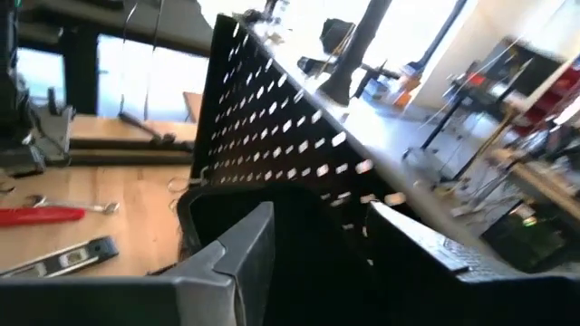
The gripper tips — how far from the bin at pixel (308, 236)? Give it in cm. roughly 6.0 centimeters
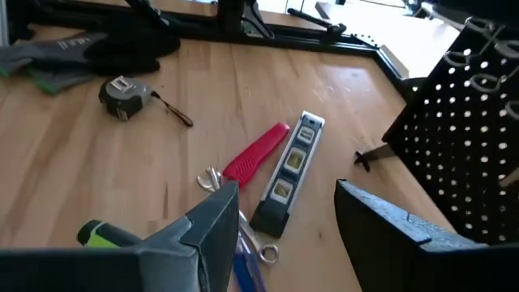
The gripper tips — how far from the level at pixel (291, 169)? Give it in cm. roughly 25.2 centimeters
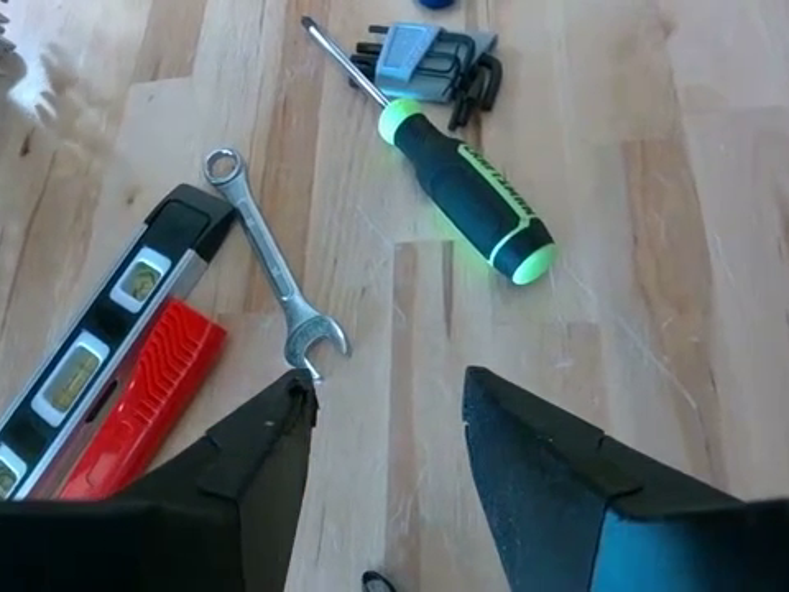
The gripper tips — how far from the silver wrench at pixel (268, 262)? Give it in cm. roughly 16.6 centimeters
